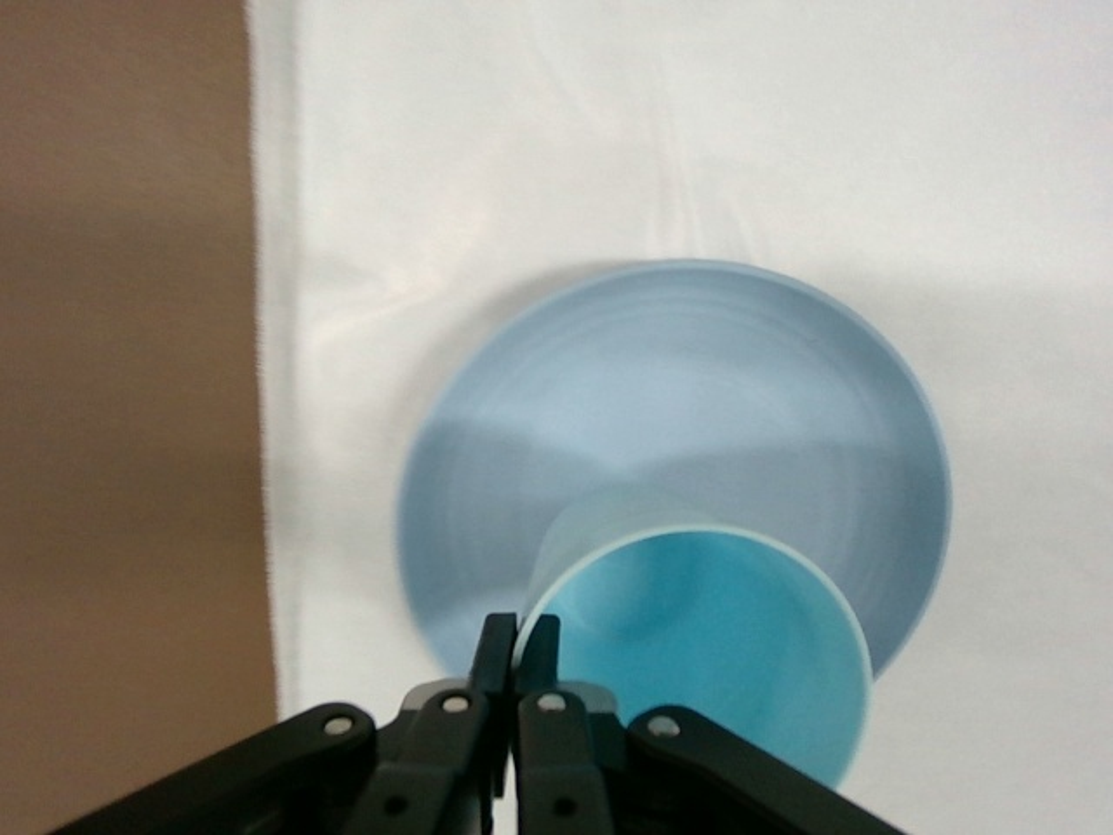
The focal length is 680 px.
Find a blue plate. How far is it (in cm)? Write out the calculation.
Location: (724, 387)
Opposite edges: (408, 466), (947, 468)
Span in pixels = √((947 - 408)² + (468 - 466)²) = 539 px
True span ≈ 19.9 cm
Distance from the camera = focal length × true span / span in pixels = 680 × 19.9 / 539 = 25.1 cm
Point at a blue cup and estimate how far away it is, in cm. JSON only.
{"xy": [698, 613], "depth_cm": 23.0}
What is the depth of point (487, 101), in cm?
21.8
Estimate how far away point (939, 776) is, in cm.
29.9
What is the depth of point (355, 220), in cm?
22.6
